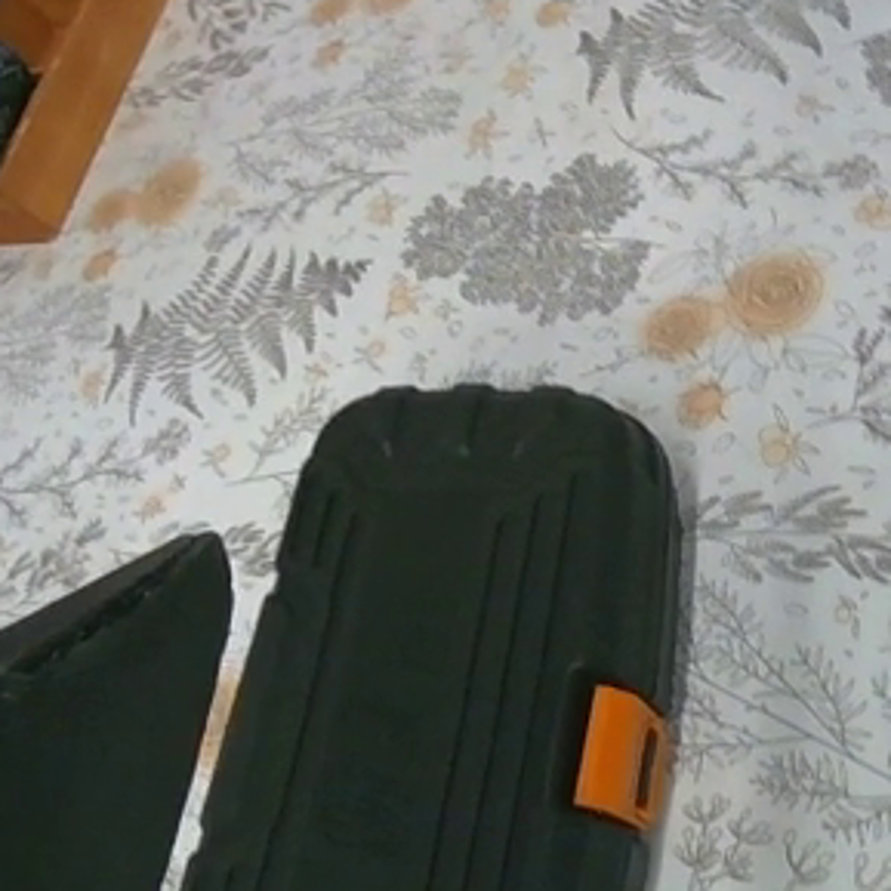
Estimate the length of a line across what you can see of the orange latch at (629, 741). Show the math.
Actual size: about 3.7 cm
Edge pixels: (614, 819), (638, 698)
Apparent size = sqrt((638 - 614)^2 + (819 - 698)^2) = 123 px
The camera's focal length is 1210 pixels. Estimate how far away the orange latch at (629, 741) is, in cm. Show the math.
Depth = focal length * actual size / apparent size = 1210 * 3.7 / 123 = 36.4 cm
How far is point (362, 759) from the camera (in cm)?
38.3
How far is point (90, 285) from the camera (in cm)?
65.8
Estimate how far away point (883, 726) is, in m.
0.392
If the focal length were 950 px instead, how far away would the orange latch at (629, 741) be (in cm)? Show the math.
Depth = focal length * actual size / apparent size = 950 * 3.7 / 123 = 28.6 cm
